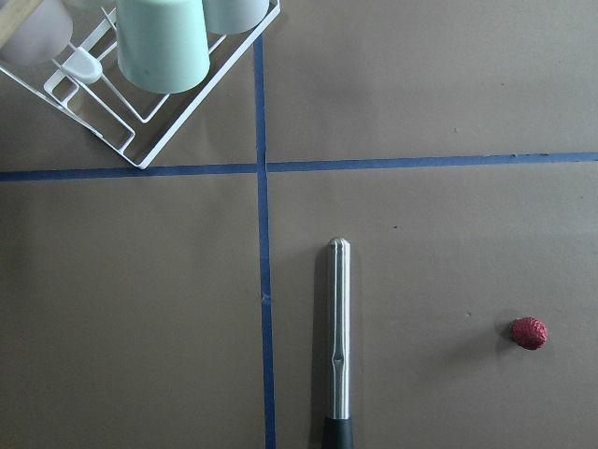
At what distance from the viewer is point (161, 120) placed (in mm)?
449

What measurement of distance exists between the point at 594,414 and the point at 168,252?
461 millimetres

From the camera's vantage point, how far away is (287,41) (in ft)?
1.509

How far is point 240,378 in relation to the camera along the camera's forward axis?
43.2cm

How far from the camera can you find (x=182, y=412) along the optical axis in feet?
1.406

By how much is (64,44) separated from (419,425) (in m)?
0.482

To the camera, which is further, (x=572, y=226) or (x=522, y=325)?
(x=572, y=226)

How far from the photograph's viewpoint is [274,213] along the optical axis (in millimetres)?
446

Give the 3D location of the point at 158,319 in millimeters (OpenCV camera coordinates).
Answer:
(-141, 92, 435)

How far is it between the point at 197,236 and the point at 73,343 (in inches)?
6.37

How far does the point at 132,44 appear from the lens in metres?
0.328

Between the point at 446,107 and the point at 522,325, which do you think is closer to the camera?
the point at 522,325

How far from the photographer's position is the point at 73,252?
439 millimetres

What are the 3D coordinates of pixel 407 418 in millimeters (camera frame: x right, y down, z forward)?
(108, 190, 432)

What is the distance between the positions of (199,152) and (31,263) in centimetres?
20.2

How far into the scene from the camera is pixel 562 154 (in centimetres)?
45.5

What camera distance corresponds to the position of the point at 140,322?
0.435 metres

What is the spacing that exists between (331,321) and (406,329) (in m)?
0.079

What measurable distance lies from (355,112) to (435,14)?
13.9 centimetres

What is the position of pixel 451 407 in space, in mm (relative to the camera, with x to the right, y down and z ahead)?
(152, 180, 434)
